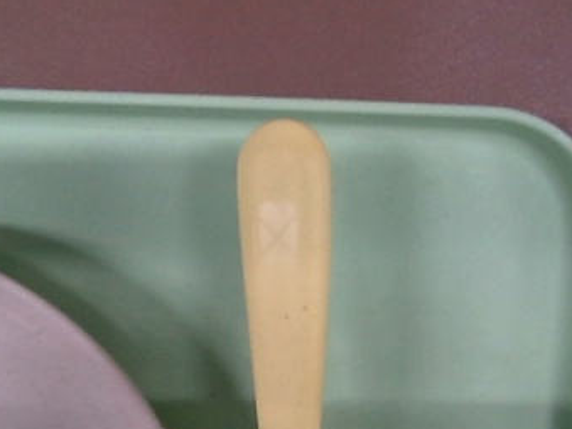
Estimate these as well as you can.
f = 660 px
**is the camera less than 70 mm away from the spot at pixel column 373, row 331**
no

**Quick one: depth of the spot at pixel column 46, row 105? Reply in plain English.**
Roughly 190 mm from the viewpoint.

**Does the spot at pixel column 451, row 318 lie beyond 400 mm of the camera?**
no

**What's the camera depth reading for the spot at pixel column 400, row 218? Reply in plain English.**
About 183 mm from the camera.

